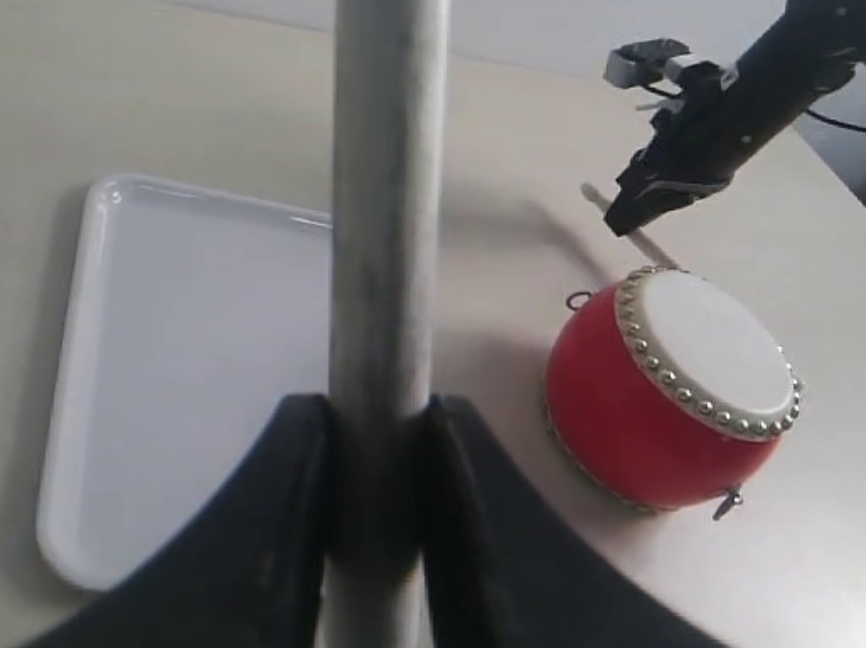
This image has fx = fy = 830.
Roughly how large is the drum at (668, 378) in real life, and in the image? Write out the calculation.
Physical span: about 14.5 cm
Endpoints: (596, 482), (727, 295)
Span in the image = sqrt((727 - 596)^2 + (482 - 295)^2) = 228 px
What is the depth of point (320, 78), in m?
0.717
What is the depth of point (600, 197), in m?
0.750
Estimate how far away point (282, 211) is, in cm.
57.3
